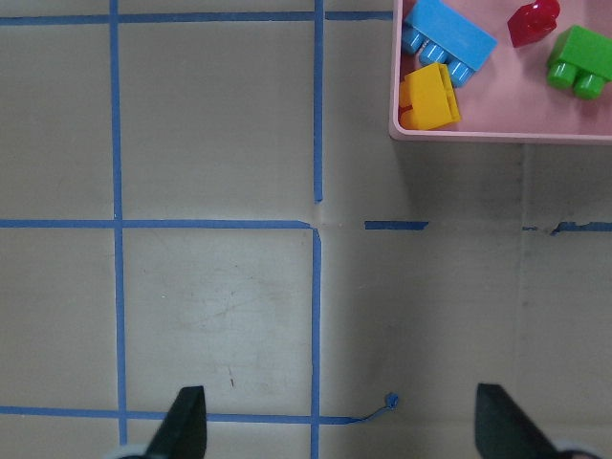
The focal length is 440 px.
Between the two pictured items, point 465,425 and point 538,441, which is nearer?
point 538,441

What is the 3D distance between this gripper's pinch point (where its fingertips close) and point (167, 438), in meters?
0.068

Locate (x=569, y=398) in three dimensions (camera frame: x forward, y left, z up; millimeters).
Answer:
(523, -309, -198)

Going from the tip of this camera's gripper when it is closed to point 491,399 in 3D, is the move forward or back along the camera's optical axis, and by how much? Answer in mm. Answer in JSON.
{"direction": "back", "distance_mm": 28}

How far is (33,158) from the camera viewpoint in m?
0.532

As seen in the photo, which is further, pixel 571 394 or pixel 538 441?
pixel 571 394

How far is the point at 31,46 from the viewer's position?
0.523 m

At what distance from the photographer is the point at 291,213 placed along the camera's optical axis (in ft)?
1.717

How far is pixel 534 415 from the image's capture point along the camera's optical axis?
52.6 centimetres

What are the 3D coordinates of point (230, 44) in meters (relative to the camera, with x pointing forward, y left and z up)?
(0.513, 0.090, 0.216)

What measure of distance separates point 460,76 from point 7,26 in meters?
0.527

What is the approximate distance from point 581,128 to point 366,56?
0.256 m

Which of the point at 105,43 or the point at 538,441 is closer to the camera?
the point at 538,441

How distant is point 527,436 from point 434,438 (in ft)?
1.561

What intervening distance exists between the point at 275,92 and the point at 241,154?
82 millimetres

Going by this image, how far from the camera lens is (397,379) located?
0.531 meters

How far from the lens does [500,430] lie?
126 millimetres

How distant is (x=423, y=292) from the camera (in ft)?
1.714

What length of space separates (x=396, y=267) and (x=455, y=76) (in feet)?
0.719

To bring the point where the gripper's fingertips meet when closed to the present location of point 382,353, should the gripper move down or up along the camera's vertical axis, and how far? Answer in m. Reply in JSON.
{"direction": "down", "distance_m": 0.088}

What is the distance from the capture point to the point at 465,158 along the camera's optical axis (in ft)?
1.673

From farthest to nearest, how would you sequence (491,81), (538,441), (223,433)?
(223,433) > (491,81) > (538,441)

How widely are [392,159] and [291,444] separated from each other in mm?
366

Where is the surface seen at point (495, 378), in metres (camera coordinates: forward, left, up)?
(0.525, -0.222, -0.174)

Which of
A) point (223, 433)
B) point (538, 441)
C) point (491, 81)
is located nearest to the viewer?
point (538, 441)

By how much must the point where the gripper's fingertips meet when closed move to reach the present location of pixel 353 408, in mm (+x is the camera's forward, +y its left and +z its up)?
(376, -42, -157)

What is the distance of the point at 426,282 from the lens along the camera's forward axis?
1.711 ft
